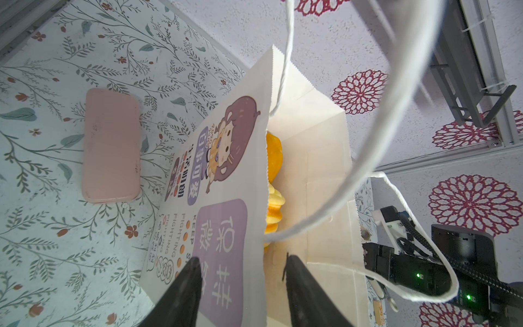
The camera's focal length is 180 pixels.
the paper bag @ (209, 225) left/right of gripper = left
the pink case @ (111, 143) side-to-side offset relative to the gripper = 19.8 cm left
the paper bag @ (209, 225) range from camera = 14.3 cm
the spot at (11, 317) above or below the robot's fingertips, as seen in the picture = below
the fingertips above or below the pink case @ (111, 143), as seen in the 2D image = below
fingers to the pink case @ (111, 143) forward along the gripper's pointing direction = 19.8 cm
